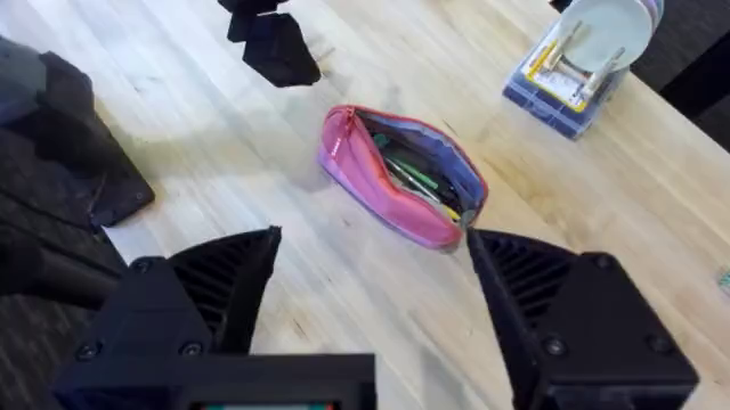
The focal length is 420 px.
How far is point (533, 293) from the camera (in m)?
0.13
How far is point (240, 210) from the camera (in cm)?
54.0
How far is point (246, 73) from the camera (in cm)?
61.9
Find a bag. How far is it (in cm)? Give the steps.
Location: (406, 187)
Edges: (329, 113), (473, 220)
Apparent size = √((473 - 329)² + (220 - 113)²) = 179 px
Actual size ≈ 22.6 cm
Distance from the camera = focal length · actual size / apparent size = 420 · 22.6 / 179 = 53.0 cm
